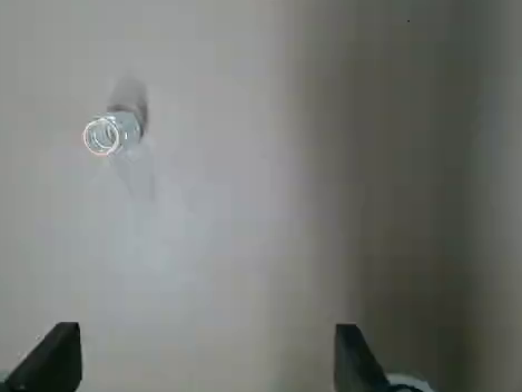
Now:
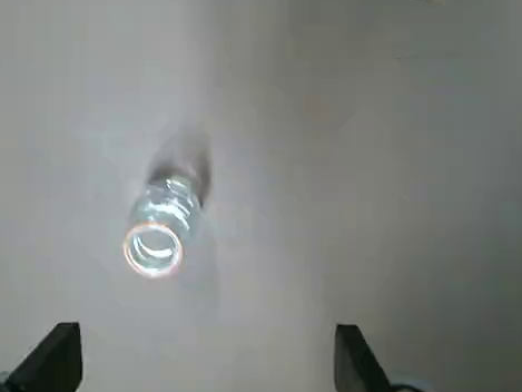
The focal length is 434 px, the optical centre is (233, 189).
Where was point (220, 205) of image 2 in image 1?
[154, 130]
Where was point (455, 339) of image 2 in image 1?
[326, 228]
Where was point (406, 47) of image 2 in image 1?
[266, 21]
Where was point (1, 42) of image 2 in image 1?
[12, 24]
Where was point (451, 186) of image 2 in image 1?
[307, 113]
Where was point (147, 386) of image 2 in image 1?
[107, 271]
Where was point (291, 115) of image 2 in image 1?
[196, 66]
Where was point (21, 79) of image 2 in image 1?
[24, 47]
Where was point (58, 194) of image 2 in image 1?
[46, 124]
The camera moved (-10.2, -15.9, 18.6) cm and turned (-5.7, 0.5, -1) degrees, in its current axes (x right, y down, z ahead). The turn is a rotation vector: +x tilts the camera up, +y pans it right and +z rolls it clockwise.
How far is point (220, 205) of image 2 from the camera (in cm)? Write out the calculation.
In image 1: (154, 130)
Lens distortion: small
Corrected for the turn = (154, 130) rotated by (5.7, -0.5, 1) degrees = (150, 84)
Parallax in y = 84 − 205 = -121 px
Pixels from centre = 84 − 189 = -105 px
Depth = (focal length × move down − pixels from centre × move ahead) / parallax = (434 × (-15.9) − (-105) × 18.6) / (-121) = (-6900.6 − (-1953)) / (-121) = -4947.6 / (-121) = 40.9 cm
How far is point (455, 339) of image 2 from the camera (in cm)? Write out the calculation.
In image 1: (326, 228)
Lens distortion: small
Corrected for the turn = (326, 228) rotated by (5.7, -0.5, 1) degrees = (321, 186)
Parallax in y = 186 − 339 = -153 px
Pixels from centre = 186 − 189 = -3 px
Depth = (focal length × move down − pixels from centre × move ahead) / parallax = (434 × (-15.9) − (-3) × 18.6) / (-153) = (-6900.6 − (-55.8)) / (-153) = -6844.8 / (-153) = 44.7 cm
